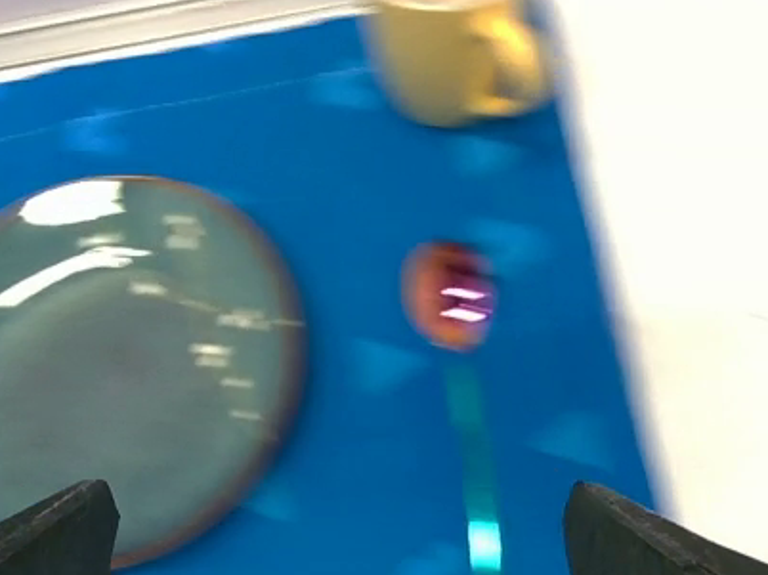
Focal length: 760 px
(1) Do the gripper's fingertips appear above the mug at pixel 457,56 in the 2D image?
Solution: No.
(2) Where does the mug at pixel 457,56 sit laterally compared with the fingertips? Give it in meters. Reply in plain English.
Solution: Measured left/right from the fingertips, the mug at pixel 457,56 sits 0.059 m right.
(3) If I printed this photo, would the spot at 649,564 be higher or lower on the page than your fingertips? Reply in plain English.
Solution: The spot at 649,564 is lower in the photo.
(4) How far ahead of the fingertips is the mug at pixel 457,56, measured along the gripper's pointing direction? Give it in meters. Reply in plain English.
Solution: The approach depth from the fingertips to the mug at pixel 457,56 is about 0.284 m.
